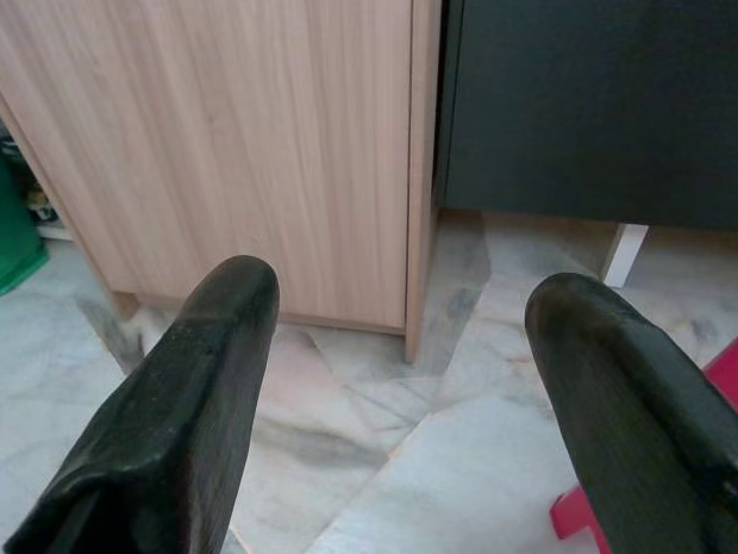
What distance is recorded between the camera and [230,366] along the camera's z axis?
2.78 inches

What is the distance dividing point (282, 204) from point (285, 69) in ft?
0.610

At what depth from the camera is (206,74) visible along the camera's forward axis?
0.556 m

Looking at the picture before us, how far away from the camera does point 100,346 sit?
35.16 inches

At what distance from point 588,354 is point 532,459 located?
716 mm

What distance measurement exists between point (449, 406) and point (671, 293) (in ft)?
1.795

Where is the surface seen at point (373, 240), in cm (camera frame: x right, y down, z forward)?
(0.6, -5.2, 67.3)

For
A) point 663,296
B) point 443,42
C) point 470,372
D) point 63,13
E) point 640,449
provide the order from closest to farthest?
point 640,449 < point 63,13 < point 443,42 < point 470,372 < point 663,296

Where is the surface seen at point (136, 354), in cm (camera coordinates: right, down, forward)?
(-42.3, 14.1, 87.5)

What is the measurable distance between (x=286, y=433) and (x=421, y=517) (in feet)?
0.788

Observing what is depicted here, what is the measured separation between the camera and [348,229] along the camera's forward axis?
671 millimetres

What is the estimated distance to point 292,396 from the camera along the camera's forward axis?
80.6cm

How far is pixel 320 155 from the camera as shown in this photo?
599 millimetres

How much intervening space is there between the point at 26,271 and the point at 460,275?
36.86 inches

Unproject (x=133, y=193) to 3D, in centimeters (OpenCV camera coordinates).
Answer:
(-34.6, -12.3, 70.5)

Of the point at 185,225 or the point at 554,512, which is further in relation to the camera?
the point at 185,225

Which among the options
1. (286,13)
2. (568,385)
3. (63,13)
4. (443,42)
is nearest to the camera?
(568,385)

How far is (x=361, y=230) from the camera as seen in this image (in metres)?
0.667

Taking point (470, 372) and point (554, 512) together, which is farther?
point (470, 372)

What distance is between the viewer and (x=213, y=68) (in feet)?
1.800

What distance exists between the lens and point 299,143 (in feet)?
1.948

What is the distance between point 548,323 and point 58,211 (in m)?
0.860

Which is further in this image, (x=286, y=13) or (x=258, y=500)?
(x=258, y=500)
